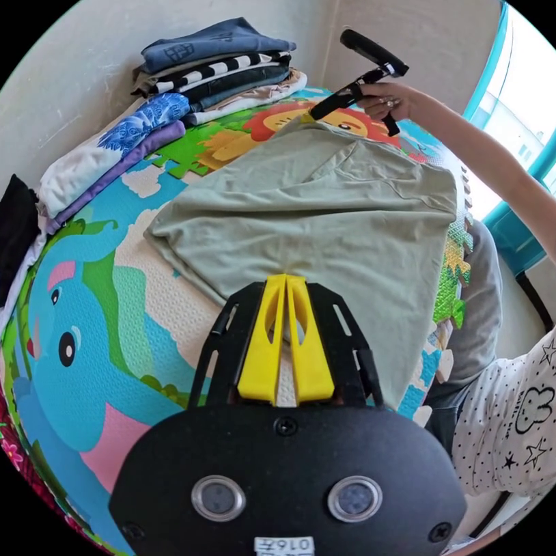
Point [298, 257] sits 10.3 in from the camera.
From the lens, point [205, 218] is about 11.1 in away.
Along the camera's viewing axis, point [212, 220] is 11.1 in out.
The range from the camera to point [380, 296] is 9.5 in.
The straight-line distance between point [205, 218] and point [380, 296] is 11.2 in.
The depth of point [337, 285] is 9.8 in.
